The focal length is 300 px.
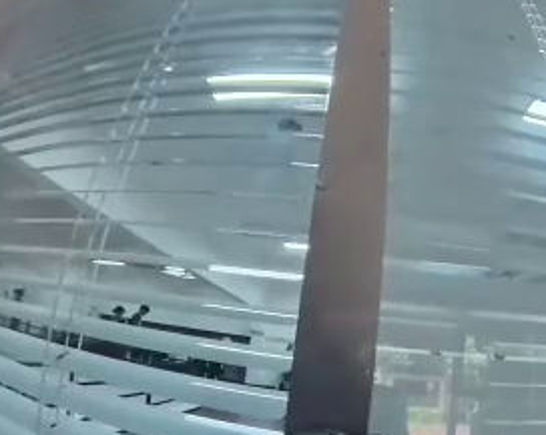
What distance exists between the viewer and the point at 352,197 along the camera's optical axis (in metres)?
0.118

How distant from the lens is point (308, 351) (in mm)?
99

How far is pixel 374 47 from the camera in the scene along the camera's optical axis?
0.148 m

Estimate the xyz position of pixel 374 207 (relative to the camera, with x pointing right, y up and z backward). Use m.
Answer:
(0.039, 0.005, -0.114)

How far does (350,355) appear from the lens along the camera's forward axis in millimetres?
95

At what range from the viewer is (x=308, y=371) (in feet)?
0.315

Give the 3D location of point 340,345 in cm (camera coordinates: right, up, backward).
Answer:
(2.3, -4.5, -9.7)

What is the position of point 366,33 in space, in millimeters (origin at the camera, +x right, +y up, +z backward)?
(46, 102, -153)

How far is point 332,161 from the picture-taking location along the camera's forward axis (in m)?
0.126

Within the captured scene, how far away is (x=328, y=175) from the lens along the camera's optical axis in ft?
0.407

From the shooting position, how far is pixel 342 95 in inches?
5.46

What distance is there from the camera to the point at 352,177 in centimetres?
12.1
